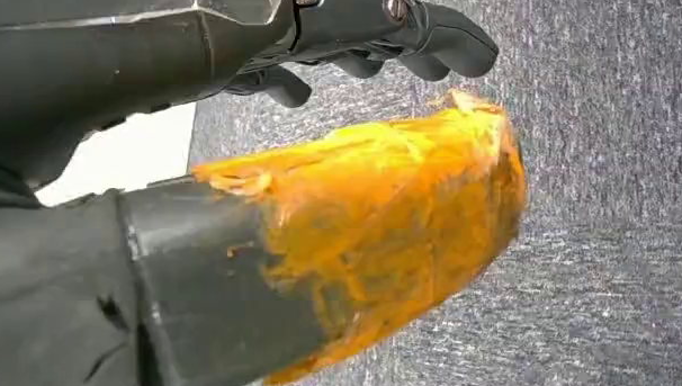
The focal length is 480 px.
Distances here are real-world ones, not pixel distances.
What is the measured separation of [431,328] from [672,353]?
0.286 m

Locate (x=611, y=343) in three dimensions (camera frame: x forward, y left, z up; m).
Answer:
(0.479, -0.281, -0.157)

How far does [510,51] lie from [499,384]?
16.58 inches

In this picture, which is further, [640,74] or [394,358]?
[394,358]

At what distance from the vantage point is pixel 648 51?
49.4 centimetres

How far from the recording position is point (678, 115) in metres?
0.465

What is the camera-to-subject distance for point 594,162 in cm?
51.9

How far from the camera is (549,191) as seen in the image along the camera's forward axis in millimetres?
552

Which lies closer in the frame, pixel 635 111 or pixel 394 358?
pixel 635 111

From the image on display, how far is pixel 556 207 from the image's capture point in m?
0.543

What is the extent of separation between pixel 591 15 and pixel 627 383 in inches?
16.15

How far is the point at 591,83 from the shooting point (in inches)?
21.06

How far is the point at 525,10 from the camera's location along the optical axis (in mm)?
612

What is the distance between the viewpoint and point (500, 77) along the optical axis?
62.4 cm

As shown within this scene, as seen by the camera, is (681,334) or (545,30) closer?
(681,334)

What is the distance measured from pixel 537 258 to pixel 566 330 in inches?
3.37

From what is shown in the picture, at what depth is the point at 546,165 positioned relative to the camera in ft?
1.837

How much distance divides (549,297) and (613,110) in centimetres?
22.1

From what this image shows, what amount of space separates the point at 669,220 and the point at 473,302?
0.800ft

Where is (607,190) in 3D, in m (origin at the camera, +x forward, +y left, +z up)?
(0.505, -0.290, 0.002)

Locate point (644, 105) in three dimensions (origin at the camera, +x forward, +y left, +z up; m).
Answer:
(0.490, -0.322, 0.093)
